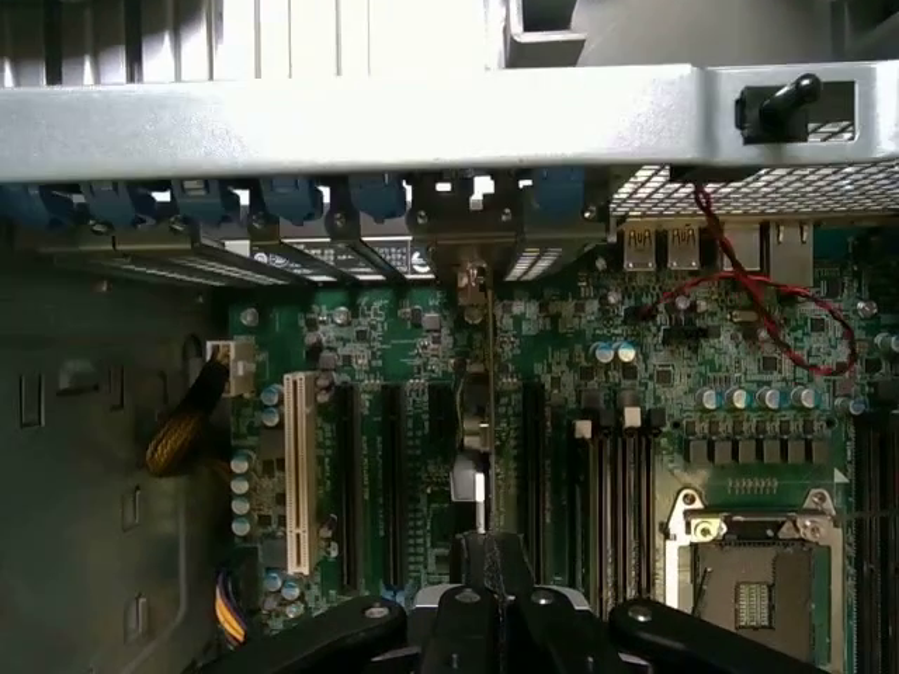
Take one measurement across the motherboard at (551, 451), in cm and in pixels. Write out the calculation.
Real span ~ 28.1 cm
Edge pixels: (233, 451), (877, 451)
Span in the image = 877 - 233 = 644 px
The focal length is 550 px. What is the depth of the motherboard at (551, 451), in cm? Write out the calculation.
Distance = focal length * real span / span in the image = 550 * 28.1 / 644 = 24.0 cm
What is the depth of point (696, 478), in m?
0.241
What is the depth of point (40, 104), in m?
0.094
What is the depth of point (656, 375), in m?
0.242
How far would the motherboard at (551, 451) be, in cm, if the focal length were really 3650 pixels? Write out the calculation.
Distance = focal length * real span / span in the image = 3650 * 28.1 / 644 = 159.3 cm
